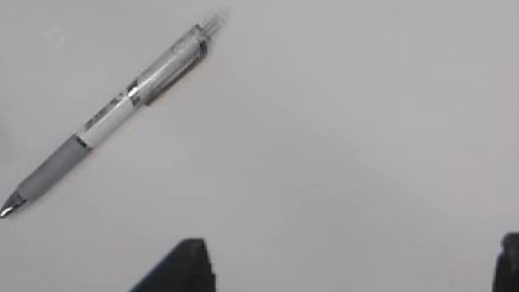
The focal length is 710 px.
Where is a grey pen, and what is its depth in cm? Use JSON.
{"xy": [105, 121], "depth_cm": 37.1}
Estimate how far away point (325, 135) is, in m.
0.381
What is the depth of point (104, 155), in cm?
37.7
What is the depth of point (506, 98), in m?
0.385
